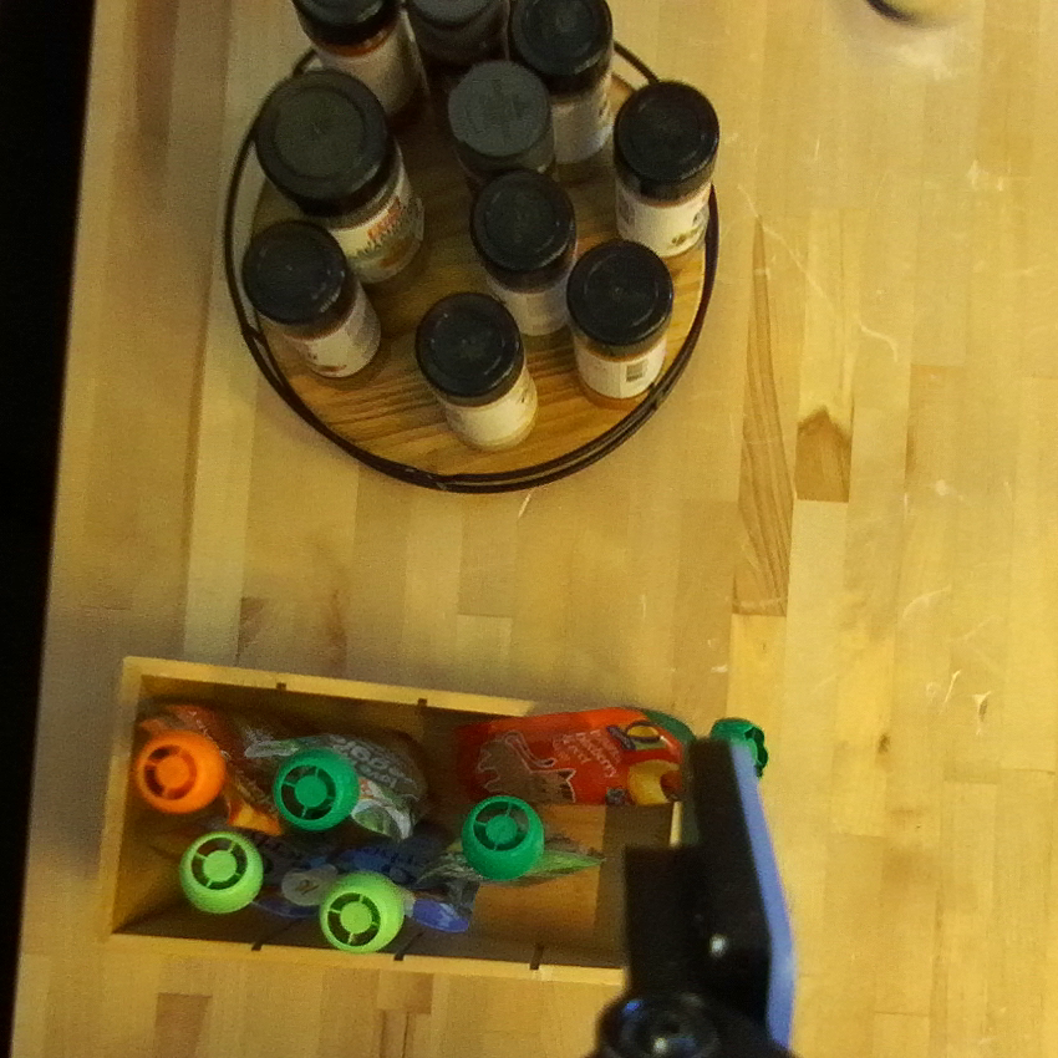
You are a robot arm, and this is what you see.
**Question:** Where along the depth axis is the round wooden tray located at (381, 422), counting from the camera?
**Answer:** Somewhere near 651 millimeters.

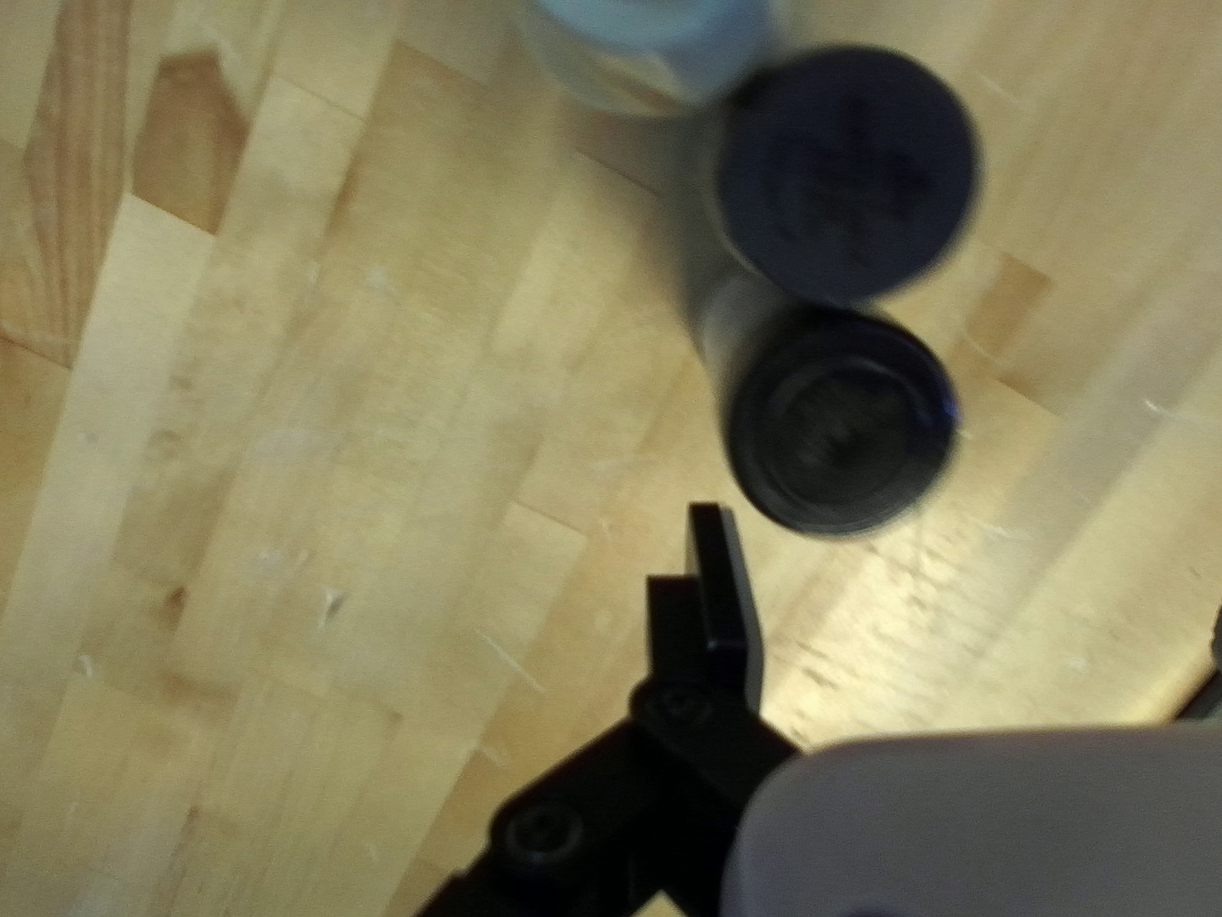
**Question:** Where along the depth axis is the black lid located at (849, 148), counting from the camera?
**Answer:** Somewhere near 145 millimeters.

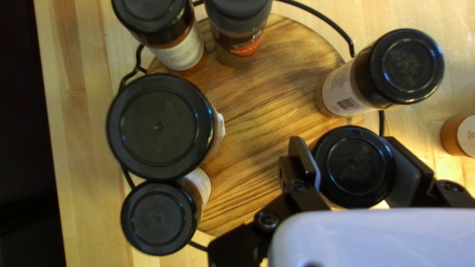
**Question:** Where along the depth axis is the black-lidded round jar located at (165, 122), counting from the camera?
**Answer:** Somewhere near 131 millimeters.

